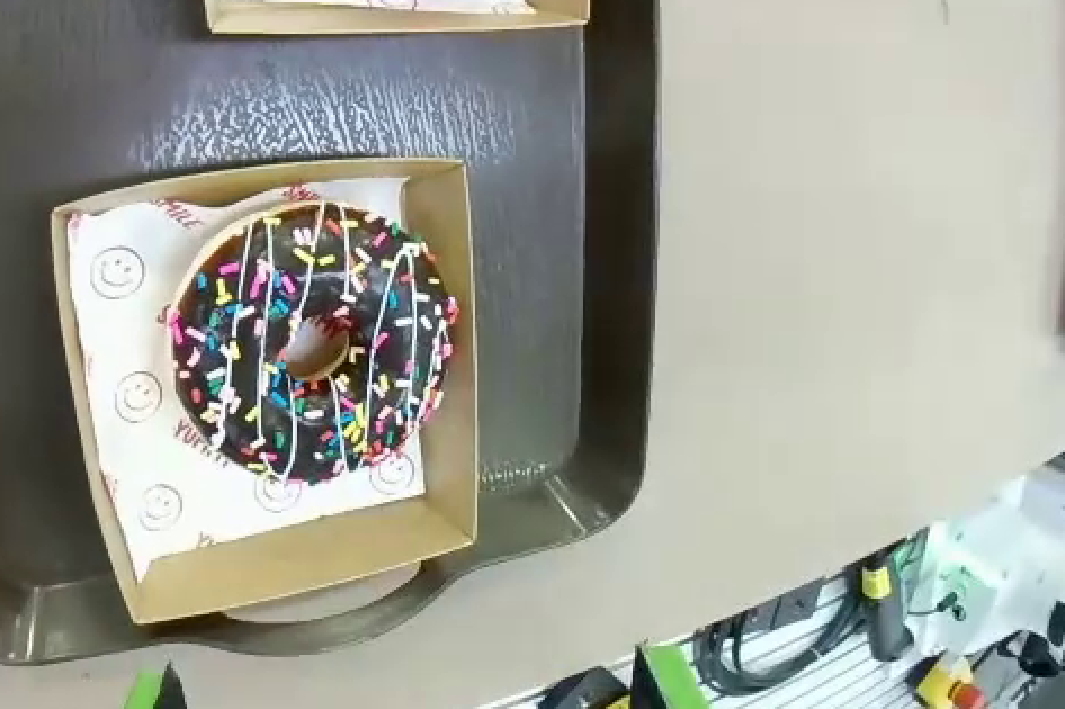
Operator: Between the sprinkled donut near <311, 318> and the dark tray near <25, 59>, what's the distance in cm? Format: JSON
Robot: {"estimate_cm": 13.0}
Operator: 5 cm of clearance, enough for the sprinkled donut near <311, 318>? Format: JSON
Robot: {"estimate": false}
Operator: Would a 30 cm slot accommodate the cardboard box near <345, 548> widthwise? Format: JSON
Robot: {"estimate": true}
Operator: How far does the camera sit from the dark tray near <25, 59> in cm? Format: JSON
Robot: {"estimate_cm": 22.2}
